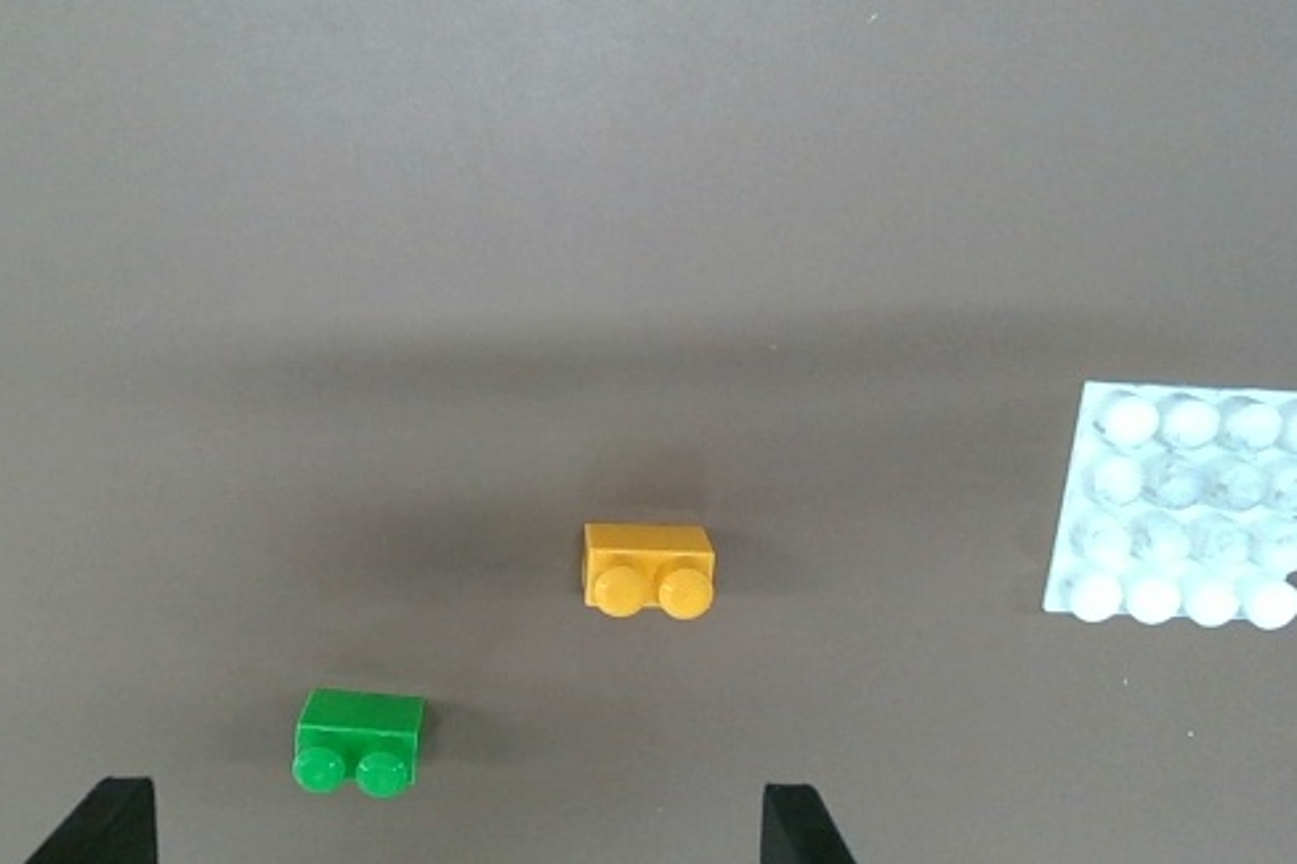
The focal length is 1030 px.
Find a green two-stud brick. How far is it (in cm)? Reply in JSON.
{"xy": [357, 737], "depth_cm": 53.2}
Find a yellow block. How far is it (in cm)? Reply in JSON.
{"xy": [636, 567], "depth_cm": 50.6}
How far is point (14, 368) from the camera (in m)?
0.519
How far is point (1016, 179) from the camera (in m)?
0.498
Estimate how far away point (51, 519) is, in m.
0.540
